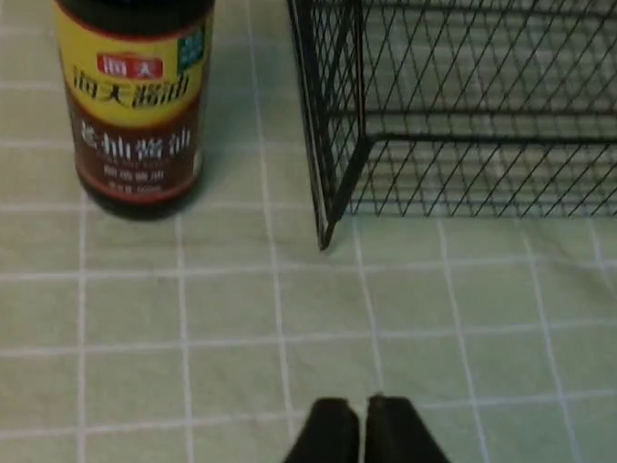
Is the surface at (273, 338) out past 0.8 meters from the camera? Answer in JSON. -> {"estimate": false}
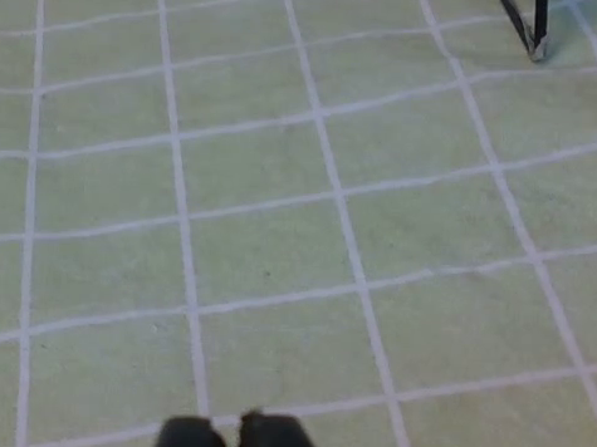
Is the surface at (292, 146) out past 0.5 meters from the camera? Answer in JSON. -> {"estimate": false}
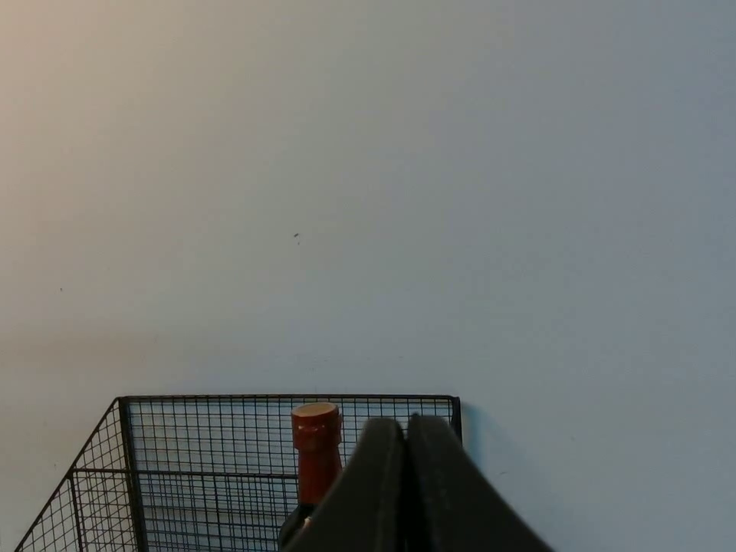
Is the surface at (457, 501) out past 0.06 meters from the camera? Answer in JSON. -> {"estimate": true}
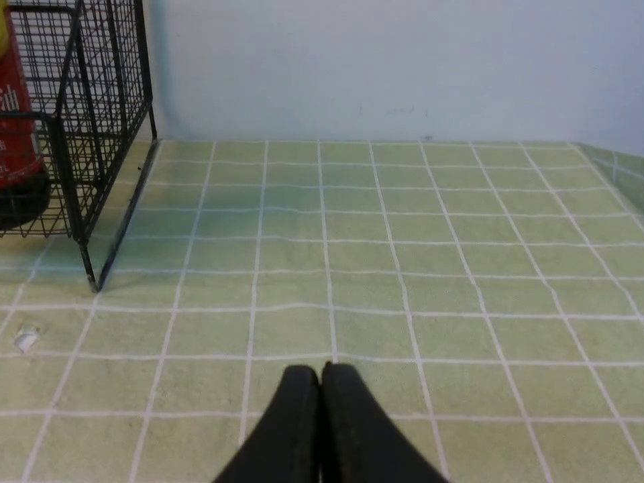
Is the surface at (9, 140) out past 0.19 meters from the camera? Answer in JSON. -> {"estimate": true}
